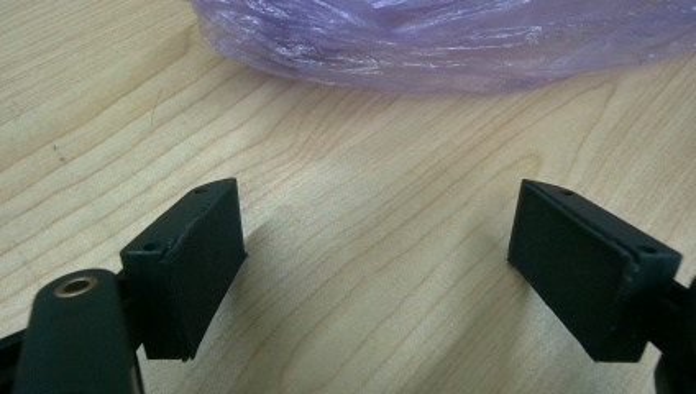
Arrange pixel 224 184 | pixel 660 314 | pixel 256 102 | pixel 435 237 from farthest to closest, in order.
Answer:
1. pixel 256 102
2. pixel 435 237
3. pixel 224 184
4. pixel 660 314

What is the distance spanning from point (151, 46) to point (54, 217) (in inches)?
2.92

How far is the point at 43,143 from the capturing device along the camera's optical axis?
4.72 inches

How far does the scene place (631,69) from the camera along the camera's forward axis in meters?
0.135

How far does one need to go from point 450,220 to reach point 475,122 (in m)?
0.039

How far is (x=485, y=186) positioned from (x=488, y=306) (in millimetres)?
37

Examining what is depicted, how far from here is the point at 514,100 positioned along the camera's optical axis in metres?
0.128

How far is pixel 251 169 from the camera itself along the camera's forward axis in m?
0.115

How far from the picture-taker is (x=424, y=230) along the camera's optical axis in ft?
0.348

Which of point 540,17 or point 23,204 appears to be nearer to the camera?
point 23,204

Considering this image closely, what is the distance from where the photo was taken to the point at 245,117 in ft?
0.409

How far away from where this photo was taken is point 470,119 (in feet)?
0.406

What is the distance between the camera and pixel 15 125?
0.123 m

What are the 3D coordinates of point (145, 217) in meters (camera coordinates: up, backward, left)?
(-0.006, -0.108, 0.062)

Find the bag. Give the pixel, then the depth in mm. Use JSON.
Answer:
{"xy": [444, 41], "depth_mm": 137}

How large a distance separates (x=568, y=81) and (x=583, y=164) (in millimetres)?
37

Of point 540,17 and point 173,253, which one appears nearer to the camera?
point 173,253

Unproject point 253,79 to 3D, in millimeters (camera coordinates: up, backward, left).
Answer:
(44, -132, 35)
